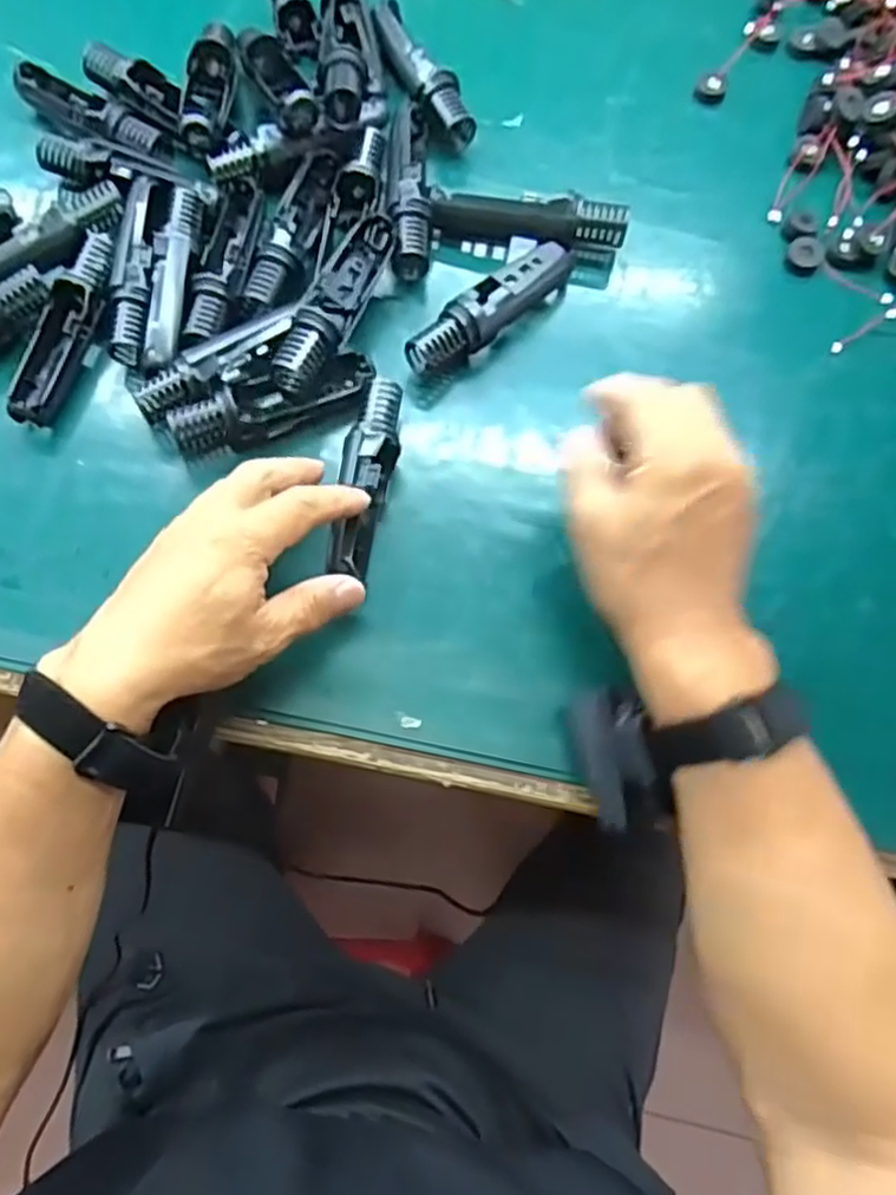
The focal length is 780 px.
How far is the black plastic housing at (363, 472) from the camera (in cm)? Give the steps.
Opposite edges: (390, 380), (338, 574)
Actual size ≈ 11.3 cm
Apparent size = √((390 - 338)² + (574 - 380)²) = 201 px
Distance from the camera = focal length · actual size / apparent size = 780 · 11.3 / 201 = 43.9 cm
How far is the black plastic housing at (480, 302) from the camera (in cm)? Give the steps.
Opposite edges: (411, 369), (569, 251)
Actual size ≈ 11.9 cm
Apparent size = √((569 - 411)² + (369 - 251)²) = 197 px
Distance from the camera = focal length · actual size / apparent size = 780 · 11.9 / 197 = 47.1 cm
